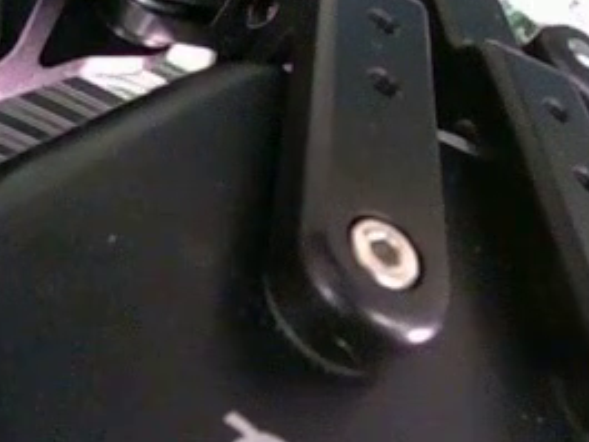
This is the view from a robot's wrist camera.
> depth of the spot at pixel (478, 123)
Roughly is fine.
Roughly 11cm from the viewpoint.
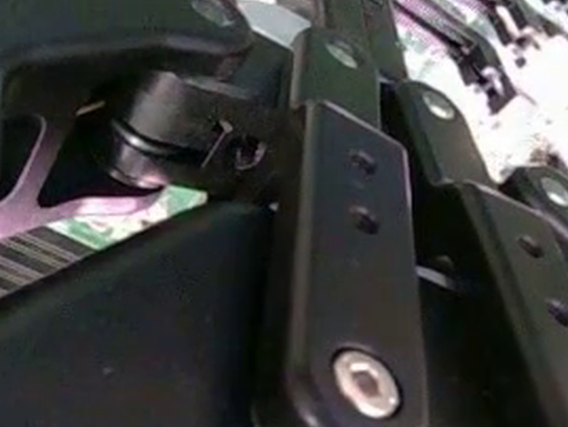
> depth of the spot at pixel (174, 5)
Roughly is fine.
Roughly 13cm from the viewpoint.
